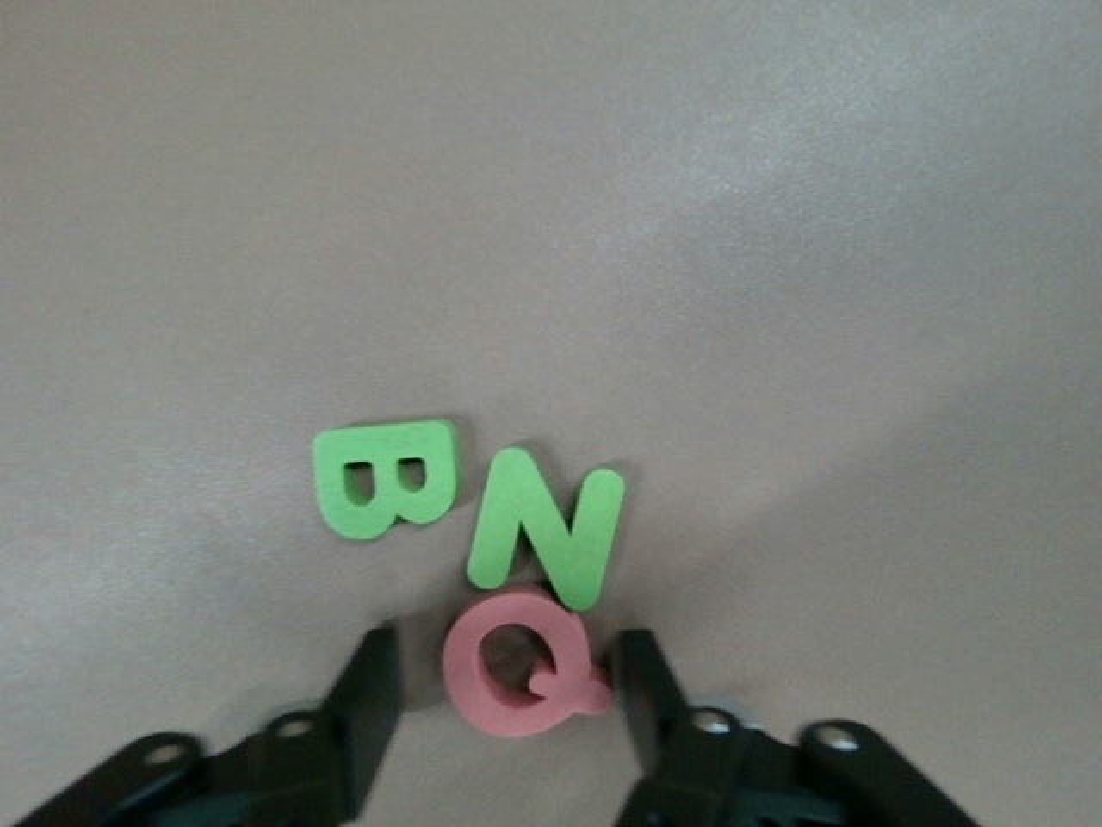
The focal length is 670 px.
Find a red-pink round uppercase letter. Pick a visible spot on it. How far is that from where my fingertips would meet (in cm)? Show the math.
Where the fingertips would meet: at (510, 659), depth ~ 16.4 cm
Red-pink round uppercase letter: at (563, 688), depth ~ 14.7 cm
Forward = object depth - fingertip depth = 14.7 - 16.4 = -1.7 cm
Right of the fingertips ~ 1.3 cm
Down from the fingertips ~ 0.0 cm
Distance = sqrt(forward**2 + right**2 + down**2) = sqrt((-1.7)**2 + 1.3**2 + 0.0**2) = 2.1 cm
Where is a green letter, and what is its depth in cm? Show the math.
Pixel: (519, 500)
Edge pixels: (481, 513), (610, 544)
Size in pixels = sqrt((610 - 481)**2 + (544 - 513)**2) = 133 px
True size ~ 2.9 cm
Depth = focal length * true size / size in pixels = 670 * 2.9 / 133 = 14.6 cm
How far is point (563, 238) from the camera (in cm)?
15.1
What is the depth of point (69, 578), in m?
0.159
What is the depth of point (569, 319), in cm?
15.1
